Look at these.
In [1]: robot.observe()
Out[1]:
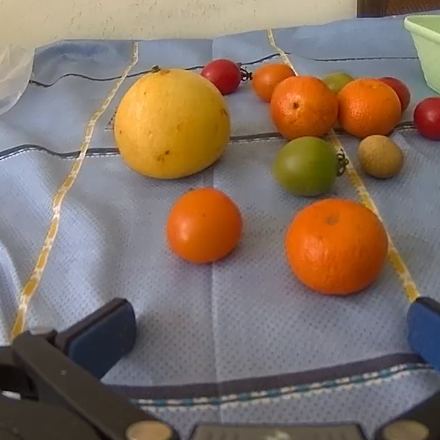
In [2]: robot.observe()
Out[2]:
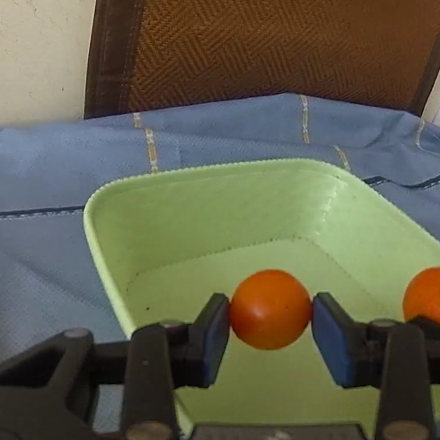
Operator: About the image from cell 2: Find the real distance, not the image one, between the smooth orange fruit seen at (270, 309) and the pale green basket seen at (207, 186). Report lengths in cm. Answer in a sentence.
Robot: It's about 11.9 cm.
